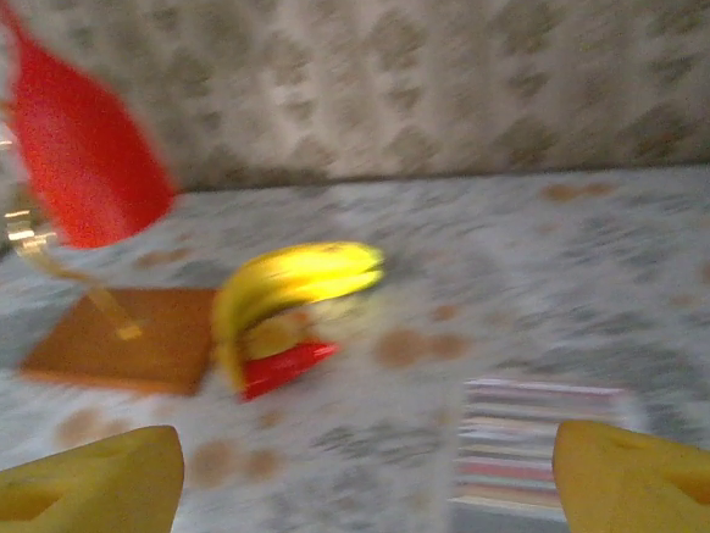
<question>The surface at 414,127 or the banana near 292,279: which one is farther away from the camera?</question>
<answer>the surface at 414,127</answer>
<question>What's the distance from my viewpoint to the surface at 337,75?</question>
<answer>57.9 centimetres</answer>
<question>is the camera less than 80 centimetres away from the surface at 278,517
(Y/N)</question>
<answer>Y</answer>
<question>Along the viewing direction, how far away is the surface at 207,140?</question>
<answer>69.7 centimetres</answer>
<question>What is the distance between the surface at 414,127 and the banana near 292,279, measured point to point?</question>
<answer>27.8 centimetres</answer>
